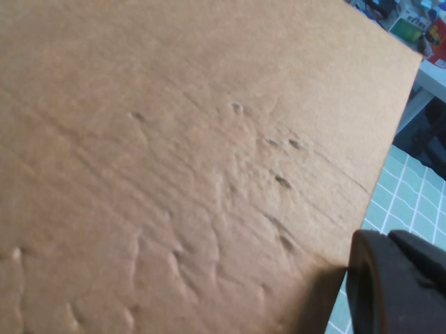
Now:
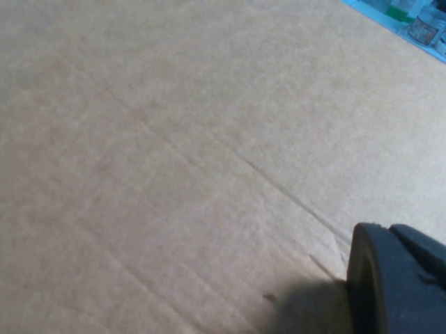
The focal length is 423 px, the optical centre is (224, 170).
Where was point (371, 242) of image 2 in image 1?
on the gripper
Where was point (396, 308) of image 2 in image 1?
on the gripper
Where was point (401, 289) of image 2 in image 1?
on the gripper
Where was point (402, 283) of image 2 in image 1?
on the gripper
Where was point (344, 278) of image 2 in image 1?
on the gripper
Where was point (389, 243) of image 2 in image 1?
on the gripper
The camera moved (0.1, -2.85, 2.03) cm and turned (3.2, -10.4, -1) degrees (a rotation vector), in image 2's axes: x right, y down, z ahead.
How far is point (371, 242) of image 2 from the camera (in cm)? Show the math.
Same point in image 1: it moves with the camera, so can't triangulate
Depth by eye ≈ 10.2 cm
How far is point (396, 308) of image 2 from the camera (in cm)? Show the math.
Same point in image 1: it moves with the camera, so can't triangulate
Depth by eye ≈ 7.7 cm
